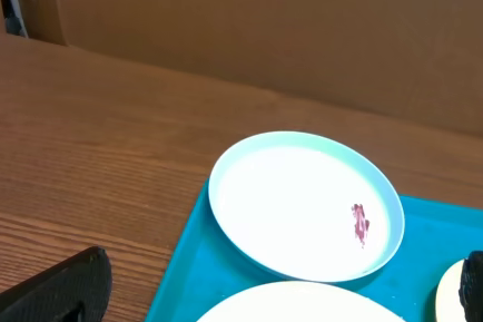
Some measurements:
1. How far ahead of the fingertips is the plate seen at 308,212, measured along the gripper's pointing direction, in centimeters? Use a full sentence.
The plate seen at 308,212 lies ahead of the gripper tips, along the gripper axis, by 21.6 centimeters.
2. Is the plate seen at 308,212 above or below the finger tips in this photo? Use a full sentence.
The plate seen at 308,212 appears above the finger tips in the photo.
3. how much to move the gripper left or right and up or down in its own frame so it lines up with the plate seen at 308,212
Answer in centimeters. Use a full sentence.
In the gripper frame, pointing the fingers straight at the plate seen at 308,212 calls for a shift of 2.2 centimeters right and 14.7 centimeters down.
